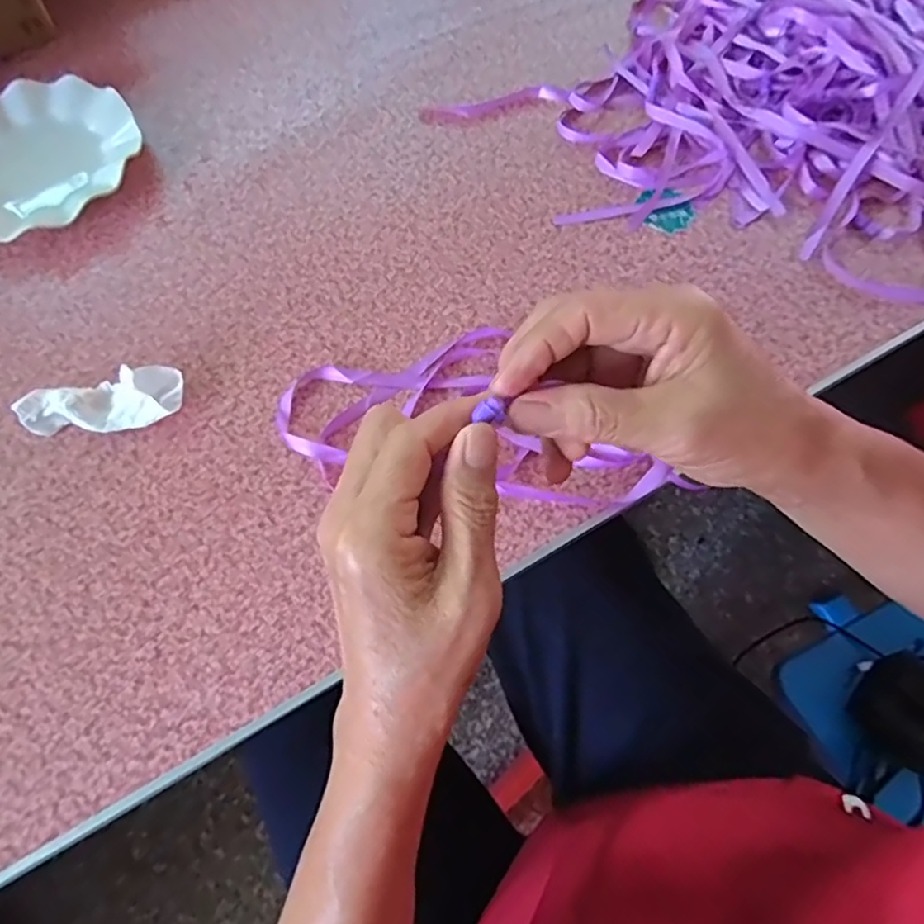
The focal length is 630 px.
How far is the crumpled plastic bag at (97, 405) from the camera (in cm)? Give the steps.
Edge pixels: (11, 412), (183, 391)
True span ≈ 12.0 cm
Apparent span = √((183 − 11)² + (412 − 391)²) = 173 px
Distance from the camera = focal length × true span / apparent span = 630 × 12.0 / 173 = 43.7 cm
